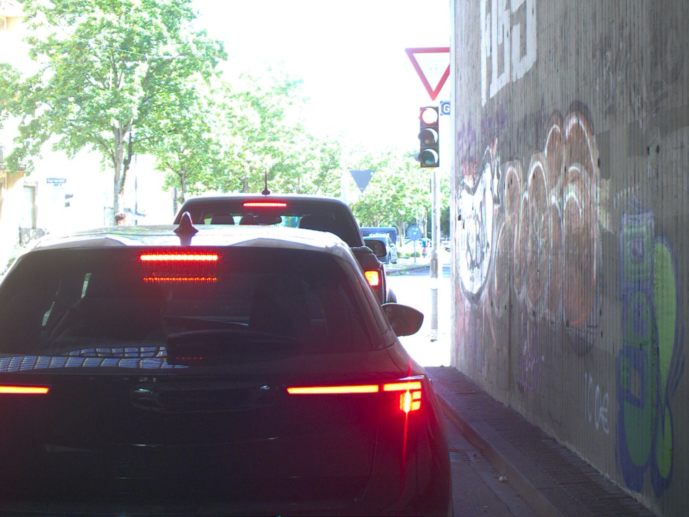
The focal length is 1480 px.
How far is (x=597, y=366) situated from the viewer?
29.8 ft

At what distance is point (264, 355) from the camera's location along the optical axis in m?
4.43

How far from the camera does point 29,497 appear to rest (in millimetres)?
4354

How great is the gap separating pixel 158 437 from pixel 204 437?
0.13 m

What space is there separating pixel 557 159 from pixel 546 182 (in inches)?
22.2

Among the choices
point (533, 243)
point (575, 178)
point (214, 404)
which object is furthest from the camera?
point (533, 243)

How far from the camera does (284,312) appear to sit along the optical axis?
4710 mm

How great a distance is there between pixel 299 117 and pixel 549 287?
68176 mm

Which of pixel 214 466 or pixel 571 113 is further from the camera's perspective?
pixel 571 113

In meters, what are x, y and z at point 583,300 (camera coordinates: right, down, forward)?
(1.53, 0.27, 9.46)

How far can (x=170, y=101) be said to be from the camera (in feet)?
191

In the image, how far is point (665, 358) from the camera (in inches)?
291

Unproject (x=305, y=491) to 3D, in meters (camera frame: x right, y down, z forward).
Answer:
(-0.11, 0.67, 4.25)

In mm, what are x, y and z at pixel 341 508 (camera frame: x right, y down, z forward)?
(-9, 743, 4423)

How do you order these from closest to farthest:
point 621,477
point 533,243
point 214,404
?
point 214,404, point 621,477, point 533,243

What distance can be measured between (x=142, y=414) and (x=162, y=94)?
56994 mm

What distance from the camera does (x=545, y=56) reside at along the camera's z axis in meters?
10.8

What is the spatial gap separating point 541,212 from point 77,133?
5030 centimetres

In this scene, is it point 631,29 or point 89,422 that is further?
point 631,29

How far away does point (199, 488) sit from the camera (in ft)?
13.9

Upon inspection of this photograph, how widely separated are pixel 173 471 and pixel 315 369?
20.5 inches

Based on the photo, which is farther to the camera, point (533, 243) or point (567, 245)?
point (533, 243)

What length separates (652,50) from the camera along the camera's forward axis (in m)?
7.64
